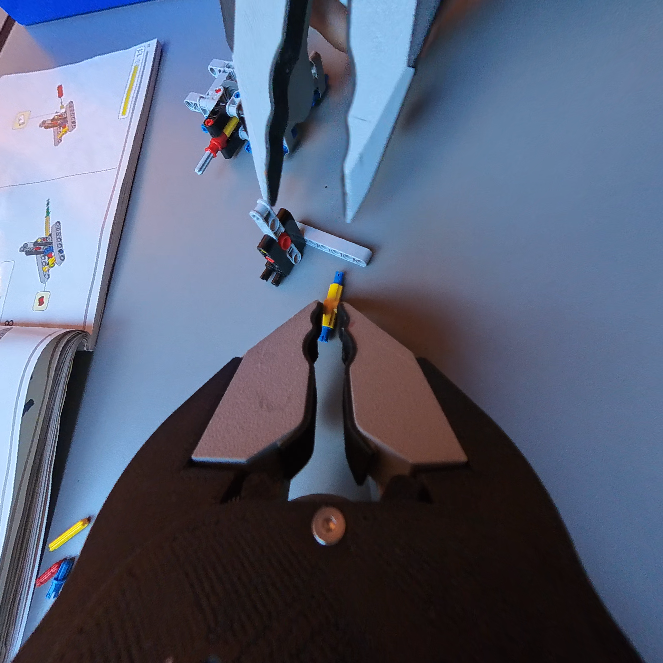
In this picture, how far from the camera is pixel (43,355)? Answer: That's 15.9 centimetres.
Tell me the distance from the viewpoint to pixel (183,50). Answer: 23.8 centimetres or so.
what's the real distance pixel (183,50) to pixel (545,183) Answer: Best guess: 30.3 centimetres.
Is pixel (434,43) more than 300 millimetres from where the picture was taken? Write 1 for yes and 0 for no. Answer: 0
